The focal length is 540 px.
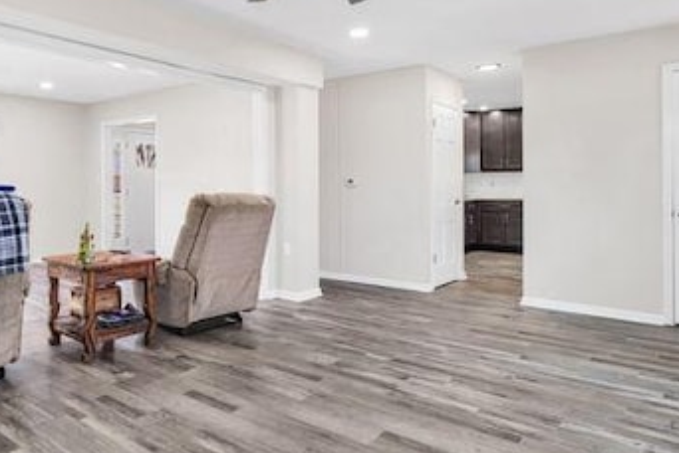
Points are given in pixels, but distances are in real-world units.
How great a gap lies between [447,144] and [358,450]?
4752 mm

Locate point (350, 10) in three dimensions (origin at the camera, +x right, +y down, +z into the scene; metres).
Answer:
(0.06, -1.62, 4.01)

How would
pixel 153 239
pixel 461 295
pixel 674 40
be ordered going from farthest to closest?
1. pixel 153 239
2. pixel 461 295
3. pixel 674 40

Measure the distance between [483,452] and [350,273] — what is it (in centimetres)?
412

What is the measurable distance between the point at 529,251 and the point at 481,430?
3067 mm

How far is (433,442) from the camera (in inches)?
102

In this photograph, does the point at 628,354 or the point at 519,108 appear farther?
the point at 519,108

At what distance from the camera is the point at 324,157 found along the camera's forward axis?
22.0ft

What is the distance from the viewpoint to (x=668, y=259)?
4997mm

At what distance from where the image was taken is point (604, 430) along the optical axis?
288 centimetres

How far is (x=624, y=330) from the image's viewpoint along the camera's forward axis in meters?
4.81

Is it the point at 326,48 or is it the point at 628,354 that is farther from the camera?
the point at 326,48

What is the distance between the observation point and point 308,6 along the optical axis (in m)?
3.86

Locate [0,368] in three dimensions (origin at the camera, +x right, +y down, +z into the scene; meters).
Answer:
(-1.95, 0.82, 2.84)

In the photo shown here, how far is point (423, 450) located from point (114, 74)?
5.17 m

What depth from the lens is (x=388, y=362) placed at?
366 centimetres

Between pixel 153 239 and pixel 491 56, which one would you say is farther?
pixel 153 239

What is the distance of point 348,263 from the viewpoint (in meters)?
6.63

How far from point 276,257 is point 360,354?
1.95m

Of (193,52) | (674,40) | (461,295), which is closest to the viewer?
(193,52)

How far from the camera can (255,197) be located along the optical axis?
3979 mm

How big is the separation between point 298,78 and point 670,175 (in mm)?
3133

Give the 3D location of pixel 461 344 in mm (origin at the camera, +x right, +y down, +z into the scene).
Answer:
(801, 813, 4163)
